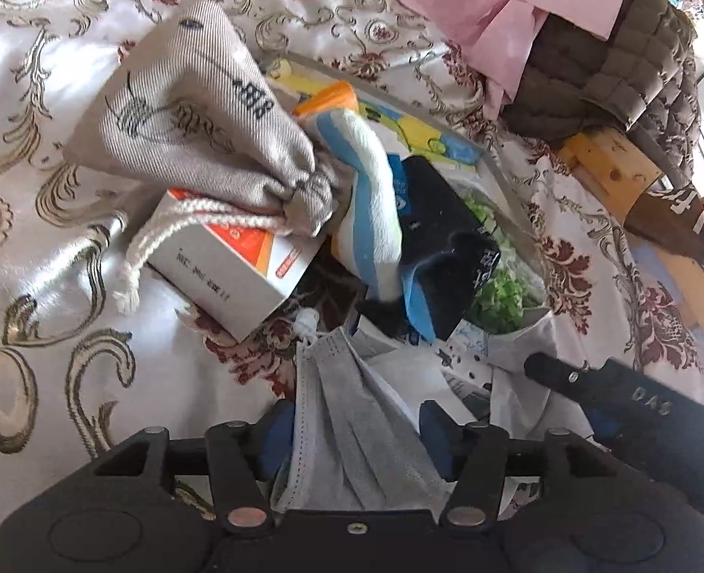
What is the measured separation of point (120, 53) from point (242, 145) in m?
0.21

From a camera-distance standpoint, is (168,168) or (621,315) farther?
(621,315)

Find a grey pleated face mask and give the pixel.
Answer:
(347, 414)

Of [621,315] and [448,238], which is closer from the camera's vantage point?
[448,238]

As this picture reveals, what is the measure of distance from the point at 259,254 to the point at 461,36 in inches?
38.59

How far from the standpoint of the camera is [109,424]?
0.345ft

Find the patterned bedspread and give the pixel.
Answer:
[29, 284]

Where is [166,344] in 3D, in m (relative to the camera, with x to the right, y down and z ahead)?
(-0.082, 0.024, 0.149)

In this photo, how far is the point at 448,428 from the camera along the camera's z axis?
0.339ft

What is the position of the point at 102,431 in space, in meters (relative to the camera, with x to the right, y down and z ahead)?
(-0.088, 0.048, 0.102)

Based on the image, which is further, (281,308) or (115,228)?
(281,308)

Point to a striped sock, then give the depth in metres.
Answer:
[367,210], 0.178 metres

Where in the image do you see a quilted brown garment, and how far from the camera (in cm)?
[618,59], 53.9 cm

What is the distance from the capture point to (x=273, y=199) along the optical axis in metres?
0.17

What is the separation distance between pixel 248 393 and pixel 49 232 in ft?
0.40

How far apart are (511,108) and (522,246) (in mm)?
595

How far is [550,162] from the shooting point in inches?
22.75

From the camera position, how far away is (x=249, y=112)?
0.14 meters

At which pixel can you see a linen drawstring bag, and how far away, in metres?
(188, 125), 0.148 metres

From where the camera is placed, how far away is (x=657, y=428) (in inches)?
4.30

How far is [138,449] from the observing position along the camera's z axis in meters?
0.08

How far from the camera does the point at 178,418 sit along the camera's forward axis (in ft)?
0.42
